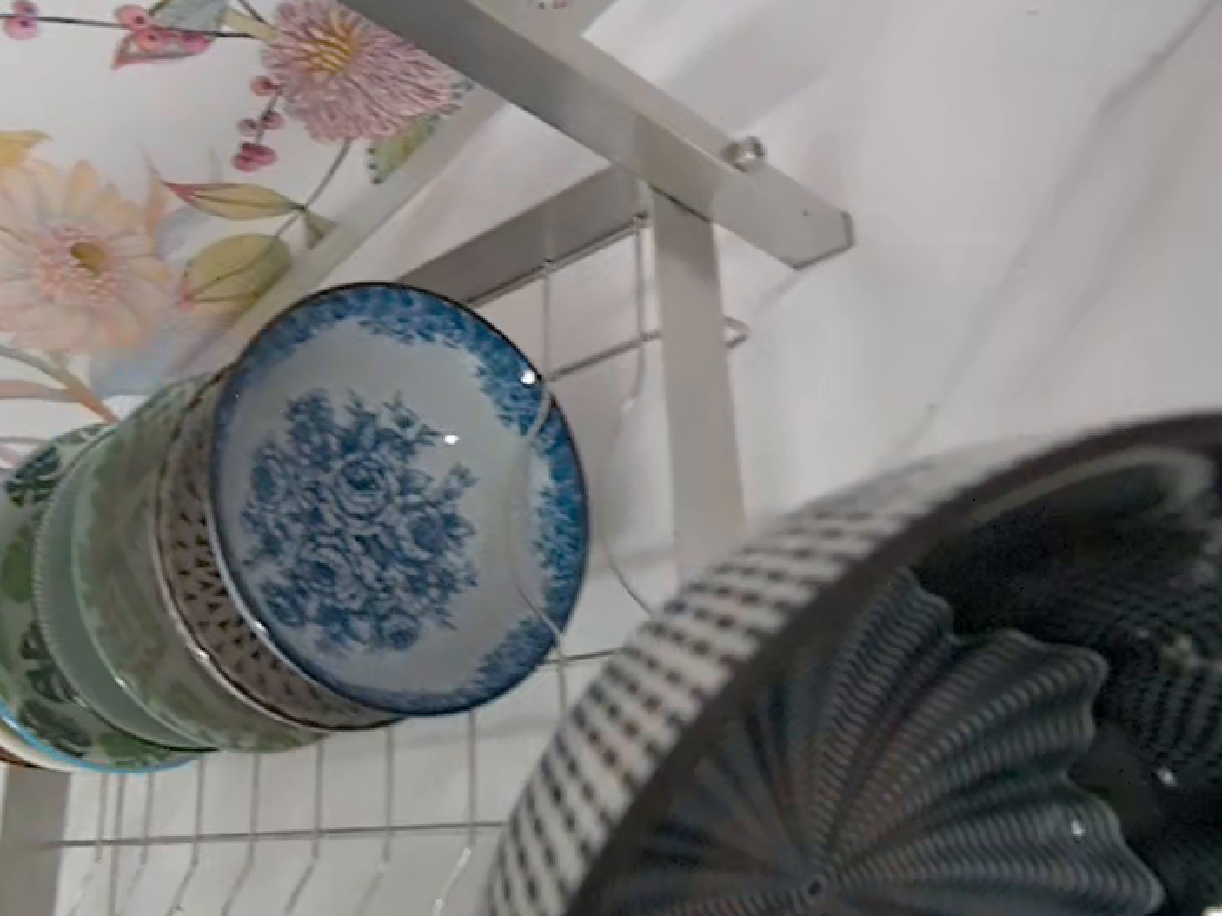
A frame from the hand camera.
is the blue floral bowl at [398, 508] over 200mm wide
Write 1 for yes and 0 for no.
0

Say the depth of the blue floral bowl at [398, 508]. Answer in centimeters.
36.3

